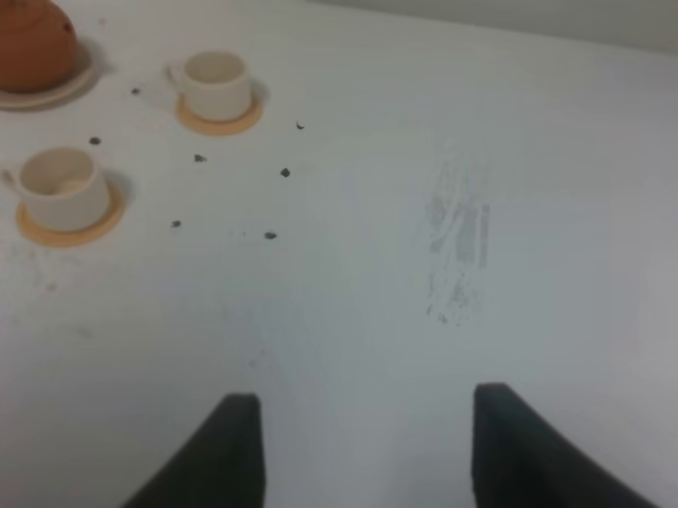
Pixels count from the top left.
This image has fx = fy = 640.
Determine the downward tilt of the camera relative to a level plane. 49 degrees
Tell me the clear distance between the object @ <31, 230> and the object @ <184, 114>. 8.9 centimetres
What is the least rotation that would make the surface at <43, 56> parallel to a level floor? 79 degrees
